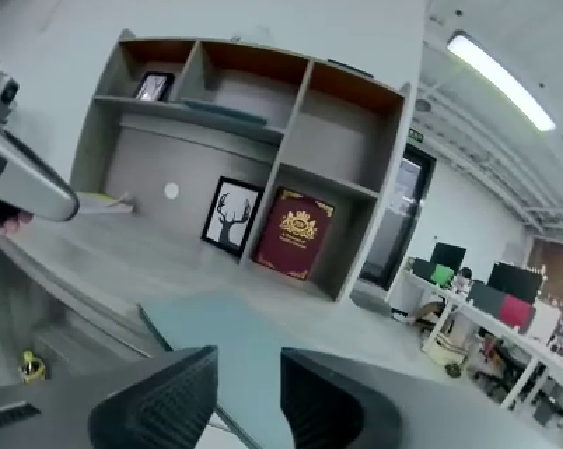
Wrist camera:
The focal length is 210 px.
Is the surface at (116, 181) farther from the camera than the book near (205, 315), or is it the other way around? the surface at (116, 181)
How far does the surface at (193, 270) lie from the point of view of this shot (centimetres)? approx. 36.5 centimetres
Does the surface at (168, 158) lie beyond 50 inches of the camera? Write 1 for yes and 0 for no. 0
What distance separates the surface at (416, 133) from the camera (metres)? approx. 2.657 metres
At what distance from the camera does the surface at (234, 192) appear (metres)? approx. 0.587 metres
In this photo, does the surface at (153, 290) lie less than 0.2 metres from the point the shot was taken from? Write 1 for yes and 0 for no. 0
